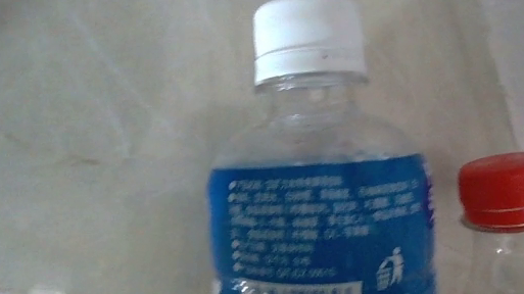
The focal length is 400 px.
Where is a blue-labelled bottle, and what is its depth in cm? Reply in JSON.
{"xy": [321, 255], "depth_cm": 8.7}
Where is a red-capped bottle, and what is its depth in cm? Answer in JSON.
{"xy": [510, 194], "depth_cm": 11.8}
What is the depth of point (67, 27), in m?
0.13
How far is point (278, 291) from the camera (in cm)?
9.0
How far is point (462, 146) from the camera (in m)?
0.16
